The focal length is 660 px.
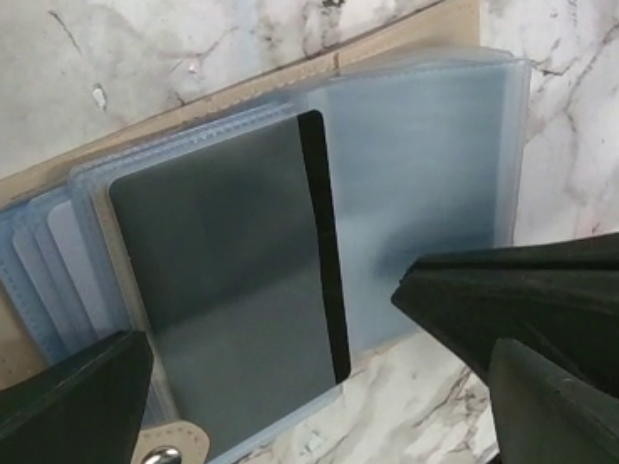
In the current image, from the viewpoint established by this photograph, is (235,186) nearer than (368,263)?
Yes

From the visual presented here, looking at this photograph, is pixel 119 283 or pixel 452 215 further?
pixel 452 215

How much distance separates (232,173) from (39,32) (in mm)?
48

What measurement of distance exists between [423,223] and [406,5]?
0.06 meters

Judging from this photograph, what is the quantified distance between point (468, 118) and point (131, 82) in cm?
8.4

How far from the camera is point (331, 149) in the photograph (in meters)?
0.17

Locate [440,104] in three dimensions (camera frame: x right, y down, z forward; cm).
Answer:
(3.3, -3.2, 16.8)

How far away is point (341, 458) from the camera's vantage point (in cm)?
23.8

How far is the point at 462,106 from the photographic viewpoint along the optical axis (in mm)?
169

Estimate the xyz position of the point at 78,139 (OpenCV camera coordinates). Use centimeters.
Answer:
(-4.8, -1.9, 14.0)

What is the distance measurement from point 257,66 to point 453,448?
0.672 feet

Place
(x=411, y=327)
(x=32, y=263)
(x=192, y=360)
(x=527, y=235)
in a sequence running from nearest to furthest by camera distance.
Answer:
(x=32, y=263)
(x=192, y=360)
(x=411, y=327)
(x=527, y=235)

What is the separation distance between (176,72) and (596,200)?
8.42 inches

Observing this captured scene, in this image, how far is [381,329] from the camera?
20.8 cm

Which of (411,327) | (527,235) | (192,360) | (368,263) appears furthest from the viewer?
(527,235)

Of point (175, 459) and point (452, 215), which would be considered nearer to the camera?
point (175, 459)

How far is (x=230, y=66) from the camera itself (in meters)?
0.16

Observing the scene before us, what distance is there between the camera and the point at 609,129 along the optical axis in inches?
10.88

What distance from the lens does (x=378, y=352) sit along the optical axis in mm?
230

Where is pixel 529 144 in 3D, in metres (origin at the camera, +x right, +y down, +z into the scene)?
(0.082, -0.032, 0.243)

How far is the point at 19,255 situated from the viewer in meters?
0.13

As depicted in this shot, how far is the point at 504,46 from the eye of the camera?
8.44 inches

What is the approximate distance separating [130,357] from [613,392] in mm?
125
